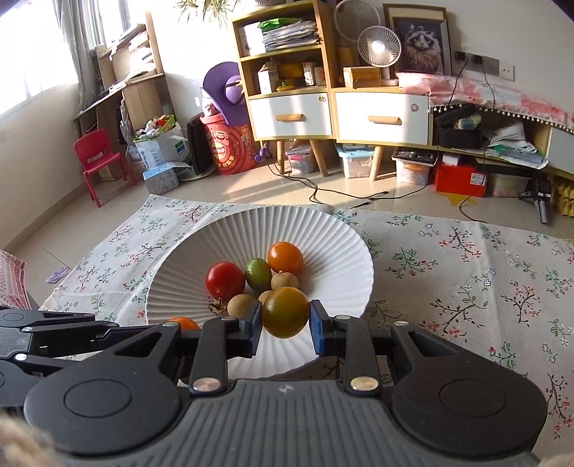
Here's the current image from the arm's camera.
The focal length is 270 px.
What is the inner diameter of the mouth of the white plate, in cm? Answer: 18.9 cm
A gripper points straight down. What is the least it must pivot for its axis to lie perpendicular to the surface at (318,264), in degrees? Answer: 24°
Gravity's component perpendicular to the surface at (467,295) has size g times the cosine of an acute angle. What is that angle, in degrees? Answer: 0°
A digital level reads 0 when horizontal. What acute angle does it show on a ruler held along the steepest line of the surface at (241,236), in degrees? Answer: 27°
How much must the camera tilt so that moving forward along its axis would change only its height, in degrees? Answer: 54°
